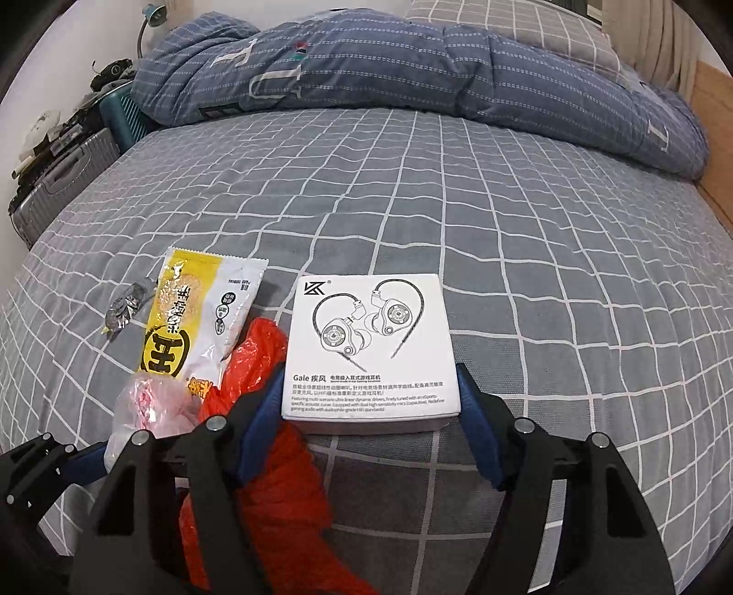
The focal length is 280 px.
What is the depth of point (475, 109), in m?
0.46
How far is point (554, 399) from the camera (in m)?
0.13
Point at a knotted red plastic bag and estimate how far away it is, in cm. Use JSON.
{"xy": [283, 509], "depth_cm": 7.7}
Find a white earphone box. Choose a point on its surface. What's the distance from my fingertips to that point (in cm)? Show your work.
Where the fingertips would meet: pixel (375, 376), depth ≈ 12.9 cm
White earphone box: pixel (370, 364), depth ≈ 11.0 cm
Forward = object depth - fingertip depth = 11.0 - 12.9 = -1.9 cm
Right of the fingertips ≈ -0.2 cm
Down from the fingertips ≈ -1.0 cm
Distance = √(forward² + right² + down²) = √((-1.9)² + (-0.2)² + (-1.0)²) = 2.2 cm
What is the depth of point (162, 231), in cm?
24.1
